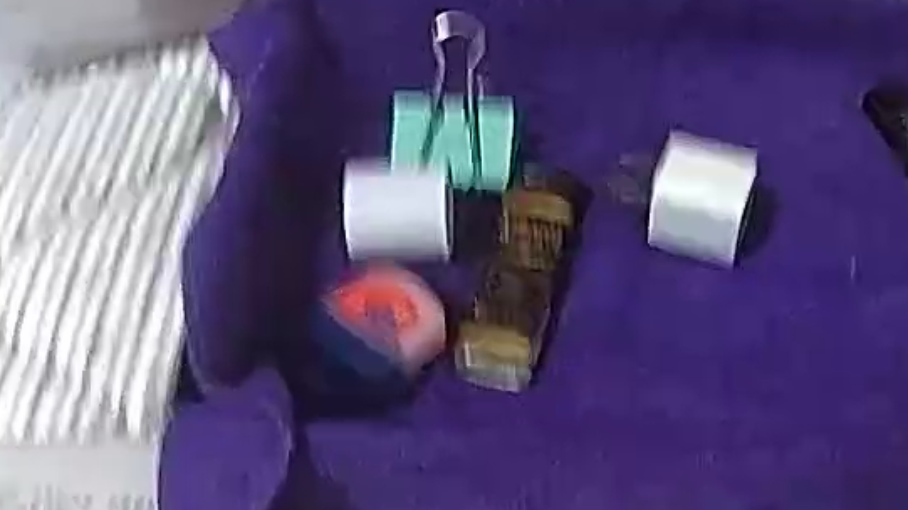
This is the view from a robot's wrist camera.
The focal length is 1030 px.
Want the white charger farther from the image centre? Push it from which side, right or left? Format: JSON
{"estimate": "left"}

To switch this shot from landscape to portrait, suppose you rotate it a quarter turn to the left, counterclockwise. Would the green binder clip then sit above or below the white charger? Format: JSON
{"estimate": "below"}

